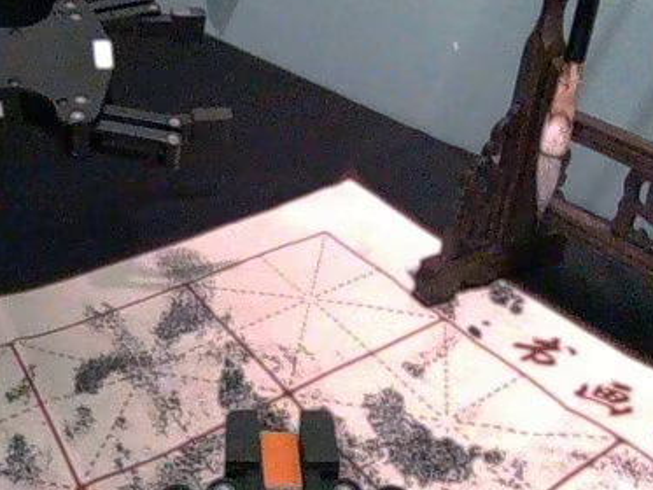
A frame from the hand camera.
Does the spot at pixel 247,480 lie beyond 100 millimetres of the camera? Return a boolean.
True
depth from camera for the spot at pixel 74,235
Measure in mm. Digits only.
415
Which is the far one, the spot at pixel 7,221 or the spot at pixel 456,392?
spot at pixel 7,221
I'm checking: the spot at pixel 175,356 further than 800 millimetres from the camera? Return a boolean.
False
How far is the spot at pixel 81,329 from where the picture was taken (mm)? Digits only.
346
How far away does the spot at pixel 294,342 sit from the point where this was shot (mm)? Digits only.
346
